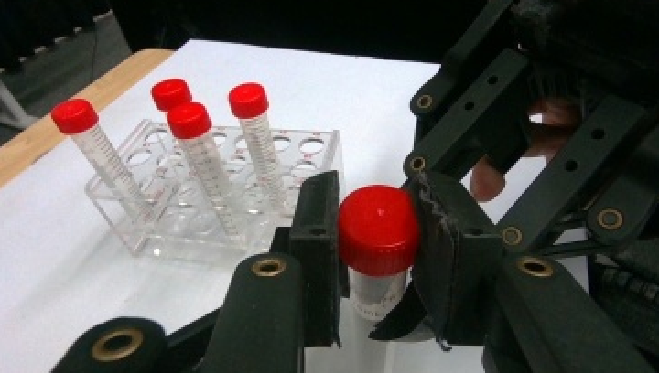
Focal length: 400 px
Question: Out of point 297,116 and point 641,165, which is closer in?
Answer: Point 641,165.

Question: From where this photo was taken, how far away is point 464,97? Measure in inches. A rough figure will do.
Answer: 5 inches.

Question: What depth does the camera see point 116,31 at? Measure in inches. A rough figure will do.
Answer: 86 inches.

Question: Find the distance between point 156,101 and the camera. Measure in inches. A rough figure will do.
Answer: 9 inches.

Question: Which sits closer to the camera, point 33,101 or point 482,139, in this frame?
Answer: Point 482,139.

Question: Work out how far point 33,101 is from point 156,101. Measure in inches. A rough figure will do.
Answer: 77 inches.

